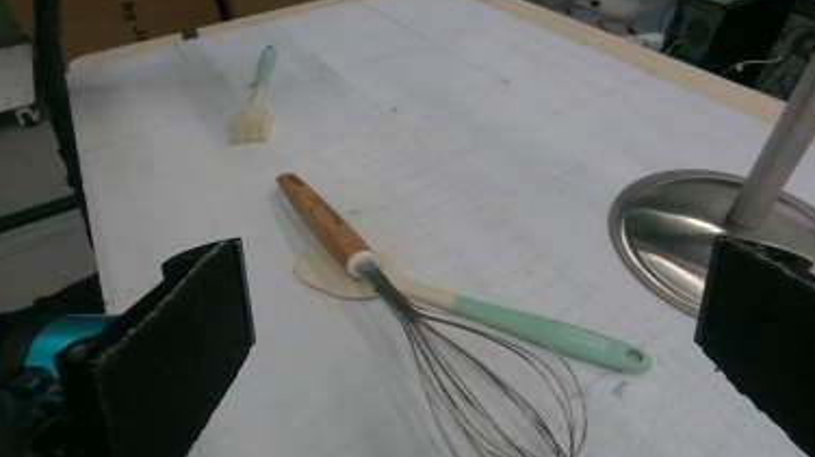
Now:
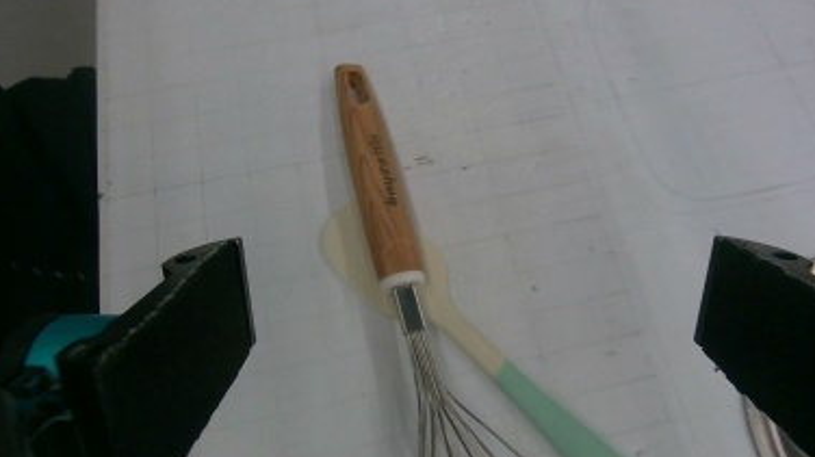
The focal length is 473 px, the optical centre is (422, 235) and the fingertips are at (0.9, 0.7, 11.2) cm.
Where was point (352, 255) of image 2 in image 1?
[321, 270]
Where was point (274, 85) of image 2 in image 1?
[233, 204]
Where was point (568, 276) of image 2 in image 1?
[480, 241]
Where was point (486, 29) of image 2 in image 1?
[371, 142]
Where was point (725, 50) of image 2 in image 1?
[520, 115]
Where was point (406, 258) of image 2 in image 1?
[361, 246]
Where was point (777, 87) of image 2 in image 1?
[559, 122]
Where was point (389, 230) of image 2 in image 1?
[342, 235]
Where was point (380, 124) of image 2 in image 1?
[317, 195]
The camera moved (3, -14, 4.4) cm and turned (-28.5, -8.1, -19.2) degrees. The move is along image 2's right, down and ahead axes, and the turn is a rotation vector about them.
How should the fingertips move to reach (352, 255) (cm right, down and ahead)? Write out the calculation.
Same point in image 1: (321, 270)
Lens distortion: small
With the camera's turn undone = (321, 270) rotated by (28.5, 8.1, 19.2) degrees = (418, 0)
Parallax in y = 0 - 255 = -255 px
Pixels from centre = 0 - 235 = -235 px
Depth = (focal length * move down - pixels from centre * move ahead) / parallax = (473 * (-14) - (-235) * 4.4) / (-255) = (-6622 - (-1034)) / (-255) = -5588 / (-255) = 21.9 cm
Right of the camera = (x - centre x) * depth / focal length = (352 - 422) * 21.9 / 473 = -3.2 cm
Down from the camera = (y - centre y) * depth / focal length = (255 - 235) * 21.9 / 473 = 0.9 cm
From the fingertips = (right, down, depth) - fingertips = (-3.2, 0.9, 21.9) - (0.9, 0.7, 11.2) = (-4.1, 0.2, 10.7) cm
If I closed now, would that point be between the fingertips? no
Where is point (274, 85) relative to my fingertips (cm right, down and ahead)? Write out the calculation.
Same point in image 1: (233, 204)
Lens distortion: small
With the camera's turn undone = (233, 204) rotated by (28.5, 8.1, 19.2) degrees = (344, -116)
Parallax in y = -116 - 85 = -201 px
Pixels from centre = -116 - 235 = -351 px
Depth = (focal length * move down - pixels from centre * move ahead) / parallax = (473 * (-14) - (-351) * 4.4) / (-201) = (-6622 - (-1544.4)) / (-201) = -5077.6 / (-201) = 25.3 cm
Right of the camera = (x - centre x) * depth / focal length = (274 - 422) * 25.3 / 473 = -7.9 cm
Down from the camera = (y - centre y) * depth / focal length = (85 - 235) * 25.3 / 473 = -8.0 cm
From the fingertips = (right, down, depth) - fingertips = (-7.9, -8.0, 25.3) - (0.9, 0.7, 11.2) = (-8.8, -8.7, 14.1) cm
If I closed now, would that point be between the fingertips? no
